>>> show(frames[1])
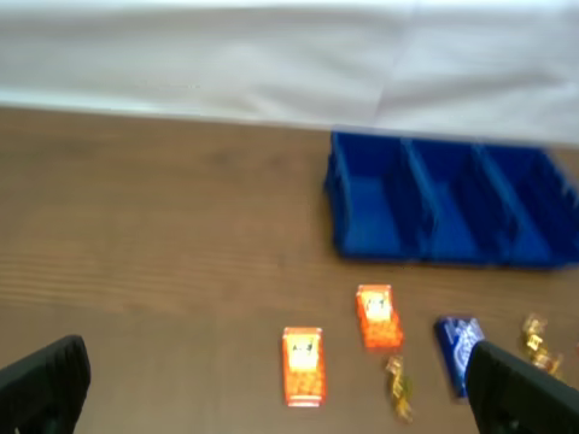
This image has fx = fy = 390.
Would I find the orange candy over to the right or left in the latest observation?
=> right
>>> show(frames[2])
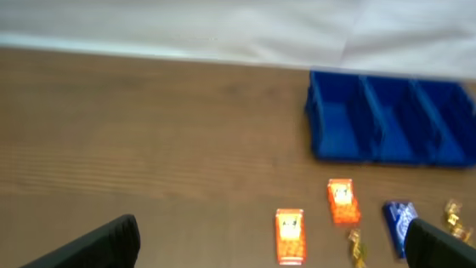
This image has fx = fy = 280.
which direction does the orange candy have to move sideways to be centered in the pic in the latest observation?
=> left
